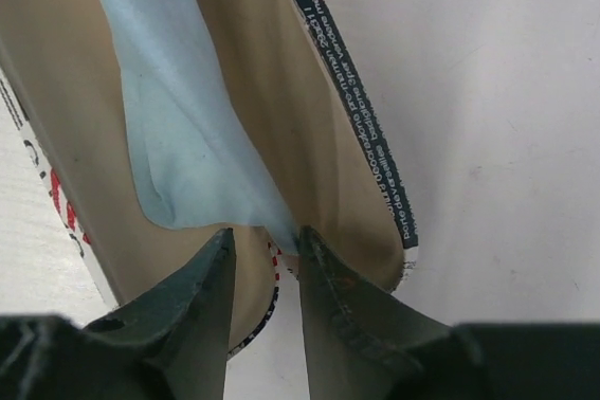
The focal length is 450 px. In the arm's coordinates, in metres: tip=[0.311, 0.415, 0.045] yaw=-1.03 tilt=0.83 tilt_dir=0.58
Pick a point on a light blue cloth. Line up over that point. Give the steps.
Light blue cloth: at (204, 184)
Spot straight below the gripper: (263, 243)
Error right in the image ≈ -0.018 m
Error up in the image ≈ 0.020 m
Image right, in the arm's axes = (cos(yaw), sin(yaw)) = (cos(-1.03), sin(-1.03)) = (0.515, -0.857)
Image up, in the arm's axes = (-sin(yaw), cos(yaw)) = (0.857, 0.515)
Move = error right × image right + error up × image up = -0.018 × (0.515, -0.857) + 0.020 × (0.857, 0.515) = (0.008, 0.026) m
Goal = tip + move = (0.311, 0.415) + (0.008, 0.026) = (0.319, 0.441) m
Length of the move = √(0.008² + 0.026²) = 0.027 m
Lined up to begin with (within 0.02 m)? 0.027 ≥ 0.02, so no
